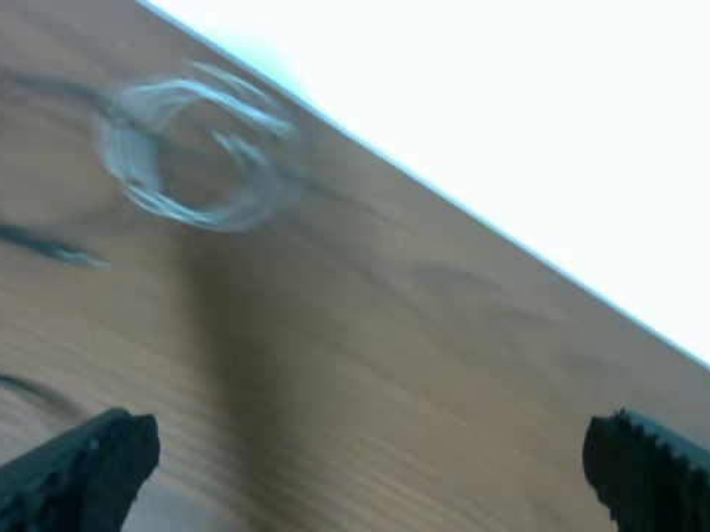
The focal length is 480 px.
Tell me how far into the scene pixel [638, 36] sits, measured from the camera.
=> 31.7 cm
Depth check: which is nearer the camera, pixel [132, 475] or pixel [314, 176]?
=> pixel [132, 475]
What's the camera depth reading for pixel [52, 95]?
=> 38.0 cm
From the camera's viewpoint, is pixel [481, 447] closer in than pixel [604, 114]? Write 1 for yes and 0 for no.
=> 0
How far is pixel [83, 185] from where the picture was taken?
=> 36.7 cm
